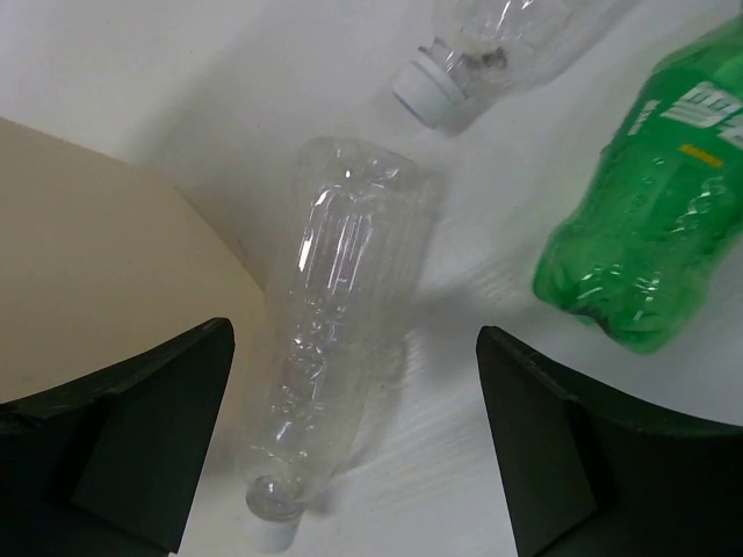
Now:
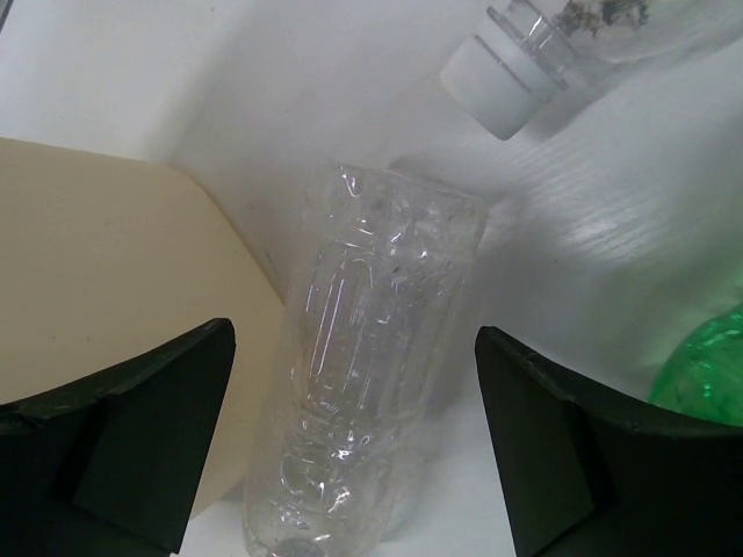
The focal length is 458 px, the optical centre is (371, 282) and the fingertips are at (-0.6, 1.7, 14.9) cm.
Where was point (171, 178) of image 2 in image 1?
[155, 179]
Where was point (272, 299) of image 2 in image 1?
[253, 291]
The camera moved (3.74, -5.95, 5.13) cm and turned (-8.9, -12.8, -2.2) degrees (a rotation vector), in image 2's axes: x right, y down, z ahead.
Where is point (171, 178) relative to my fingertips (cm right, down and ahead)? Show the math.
Same point in image 1: (155, 179)
Lens distortion: small
Corrected for the turn = (155, 179) rotated by (8.9, 12.8, 2.2) degrees = (268, 105)
Parallax in x = 268 - 171 = 97 px
Pixels from centre = 268 - 371 = -103 px
Depth = (focal length * move right - pixels from centre * move ahead) / parallax = (458 * 3.74 - (-103) * 5.13) / 97 = (1712.92 - (-528.39)) / 97 = 2241.31 / 97 = 23.1 cm
Right of the camera = (x - centre x) * depth / focal length = (171 - 371) * 23.1 / 458 = -10.1 cm
Down from the camera = (y - centre y) * depth / focal length = (178 - 282) * 23.1 / 458 = -5.2 cm
Offset = (right, down, depth) - fingertips = (-10.1, -5.2, 23.1) - (-0.6, 1.7, 14.9) = (-9.5, -6.9, 8.2) cm
Would the fingertips close on that exact spot? no
